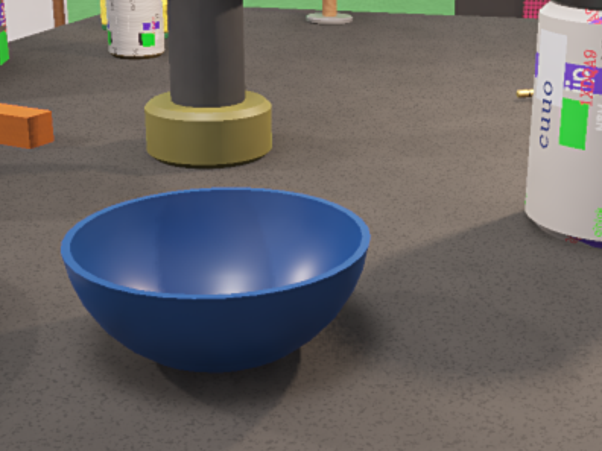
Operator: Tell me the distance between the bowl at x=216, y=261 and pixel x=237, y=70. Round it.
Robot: 21 cm
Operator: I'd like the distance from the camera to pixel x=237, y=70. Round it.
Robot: 57 cm
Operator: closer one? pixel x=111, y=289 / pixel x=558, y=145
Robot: pixel x=111, y=289
